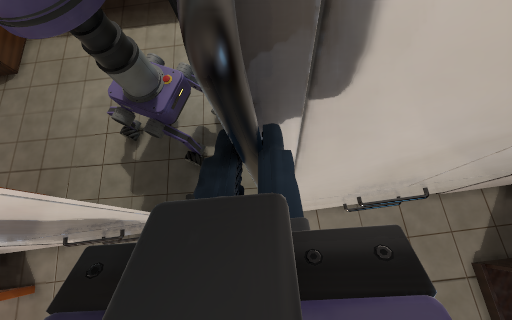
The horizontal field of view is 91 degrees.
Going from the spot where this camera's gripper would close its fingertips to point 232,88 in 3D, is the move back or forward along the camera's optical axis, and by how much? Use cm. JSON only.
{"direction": "back", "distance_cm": 8.4}

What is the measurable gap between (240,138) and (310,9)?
5.6 cm

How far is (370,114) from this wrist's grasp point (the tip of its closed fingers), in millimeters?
128

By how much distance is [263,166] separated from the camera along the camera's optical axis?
0.383 feet

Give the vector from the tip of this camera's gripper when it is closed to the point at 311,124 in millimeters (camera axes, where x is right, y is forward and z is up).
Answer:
(53, 71, 23)

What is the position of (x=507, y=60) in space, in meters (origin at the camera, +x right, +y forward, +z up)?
(0.168, 0.168, 0.067)

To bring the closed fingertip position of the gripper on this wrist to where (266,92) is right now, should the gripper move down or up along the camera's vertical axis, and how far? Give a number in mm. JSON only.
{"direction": "up", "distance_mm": 29}

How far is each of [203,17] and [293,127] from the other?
5.64 inches

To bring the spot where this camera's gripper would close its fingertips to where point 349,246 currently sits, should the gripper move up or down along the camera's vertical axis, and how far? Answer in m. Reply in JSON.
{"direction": "down", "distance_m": 0.033}

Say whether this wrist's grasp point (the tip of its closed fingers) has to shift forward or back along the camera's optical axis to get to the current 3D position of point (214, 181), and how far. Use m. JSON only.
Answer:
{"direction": "back", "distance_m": 0.047}

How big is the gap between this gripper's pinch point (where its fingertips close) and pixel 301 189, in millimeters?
440

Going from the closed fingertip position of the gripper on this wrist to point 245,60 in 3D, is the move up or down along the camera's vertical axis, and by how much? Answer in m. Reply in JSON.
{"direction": "up", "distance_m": 0.037}

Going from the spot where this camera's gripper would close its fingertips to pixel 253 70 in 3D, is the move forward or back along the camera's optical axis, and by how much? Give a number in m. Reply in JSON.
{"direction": "back", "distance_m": 0.033}

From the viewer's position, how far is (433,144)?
348 millimetres

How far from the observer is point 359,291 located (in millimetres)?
58

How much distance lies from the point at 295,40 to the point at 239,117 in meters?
0.046

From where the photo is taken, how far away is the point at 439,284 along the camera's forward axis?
3.721ft

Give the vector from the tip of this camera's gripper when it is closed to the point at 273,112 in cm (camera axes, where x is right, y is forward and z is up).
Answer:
(1.4, 1.1, 2.3)

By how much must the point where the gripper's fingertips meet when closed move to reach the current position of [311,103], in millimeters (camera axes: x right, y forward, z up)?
(45, 33, 34)

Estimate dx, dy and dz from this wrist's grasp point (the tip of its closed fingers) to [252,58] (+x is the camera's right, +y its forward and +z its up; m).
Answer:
(0.001, -0.042, 0.037)
